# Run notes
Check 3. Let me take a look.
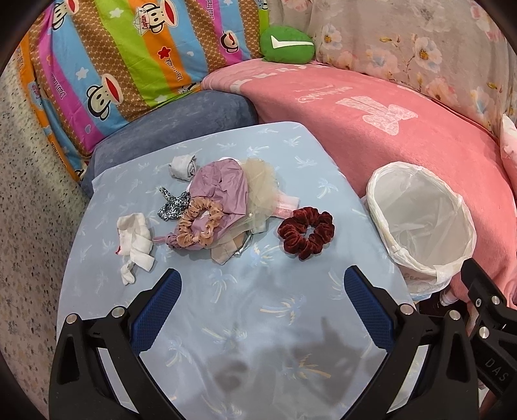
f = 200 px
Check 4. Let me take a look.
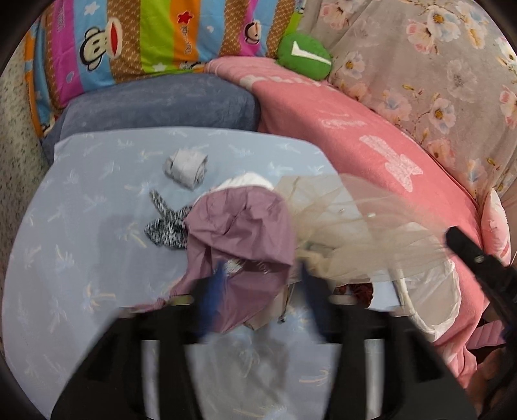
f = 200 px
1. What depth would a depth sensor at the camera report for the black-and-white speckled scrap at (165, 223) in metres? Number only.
0.232
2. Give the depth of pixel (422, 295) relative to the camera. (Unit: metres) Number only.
0.361
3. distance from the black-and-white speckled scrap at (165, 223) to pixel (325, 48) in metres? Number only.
1.352
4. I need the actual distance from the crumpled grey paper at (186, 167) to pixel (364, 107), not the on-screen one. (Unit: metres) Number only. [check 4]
1.029
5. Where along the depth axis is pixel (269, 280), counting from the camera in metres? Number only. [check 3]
0.257
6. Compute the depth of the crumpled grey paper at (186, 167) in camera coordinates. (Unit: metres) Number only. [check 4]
0.270
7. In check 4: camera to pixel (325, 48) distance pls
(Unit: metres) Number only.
0.900
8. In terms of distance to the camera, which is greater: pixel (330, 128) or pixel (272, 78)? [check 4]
pixel (272, 78)
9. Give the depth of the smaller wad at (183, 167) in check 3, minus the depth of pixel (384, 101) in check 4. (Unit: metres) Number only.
-0.433
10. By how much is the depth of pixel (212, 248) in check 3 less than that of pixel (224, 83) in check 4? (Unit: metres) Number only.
0.403
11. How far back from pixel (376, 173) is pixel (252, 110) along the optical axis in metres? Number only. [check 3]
0.461
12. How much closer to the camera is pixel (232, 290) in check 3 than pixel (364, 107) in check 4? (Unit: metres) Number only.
0.623
